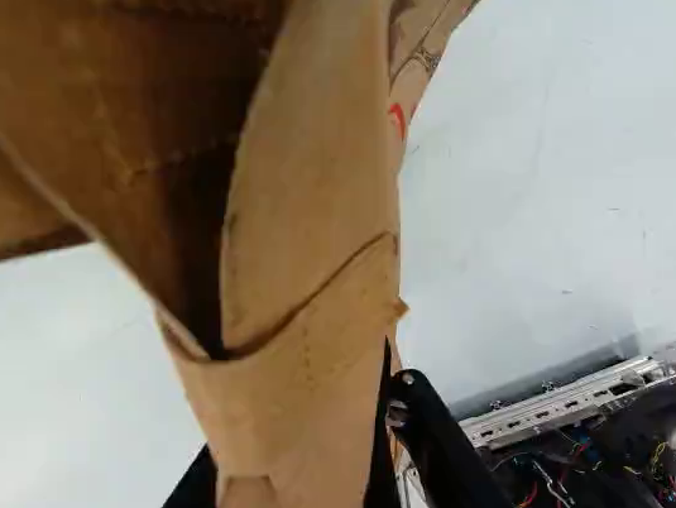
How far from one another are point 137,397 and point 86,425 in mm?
171

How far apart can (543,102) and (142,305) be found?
2.523ft

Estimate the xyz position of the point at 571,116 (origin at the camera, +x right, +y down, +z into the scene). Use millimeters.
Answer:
(351, -206, 443)

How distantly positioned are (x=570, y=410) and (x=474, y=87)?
55.6cm

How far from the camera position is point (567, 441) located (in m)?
0.509

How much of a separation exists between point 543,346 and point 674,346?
0.631 feet

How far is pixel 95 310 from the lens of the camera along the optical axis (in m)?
0.590

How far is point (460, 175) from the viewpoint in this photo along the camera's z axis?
47.9 centimetres

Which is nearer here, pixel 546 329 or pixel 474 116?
pixel 474 116

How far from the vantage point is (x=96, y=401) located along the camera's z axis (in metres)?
0.669

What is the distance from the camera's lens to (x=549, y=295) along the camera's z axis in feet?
1.763

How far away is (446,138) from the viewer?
18.18 inches

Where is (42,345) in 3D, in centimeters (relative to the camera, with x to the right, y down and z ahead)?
(-61.3, 19.0, 62.4)

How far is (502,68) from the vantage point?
42.8 cm

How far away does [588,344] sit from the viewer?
0.563 meters

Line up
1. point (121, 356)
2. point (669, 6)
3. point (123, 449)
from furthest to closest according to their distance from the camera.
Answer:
point (123, 449)
point (121, 356)
point (669, 6)

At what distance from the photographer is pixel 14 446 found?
0.738m

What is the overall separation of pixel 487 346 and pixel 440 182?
1.083 feet

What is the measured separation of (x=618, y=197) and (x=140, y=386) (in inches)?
37.99

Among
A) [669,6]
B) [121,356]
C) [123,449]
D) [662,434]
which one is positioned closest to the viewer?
[669,6]

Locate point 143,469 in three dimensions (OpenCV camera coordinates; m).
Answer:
(-0.473, 0.524, 0.736)

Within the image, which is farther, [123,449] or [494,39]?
[123,449]

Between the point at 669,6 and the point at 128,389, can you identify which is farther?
the point at 128,389
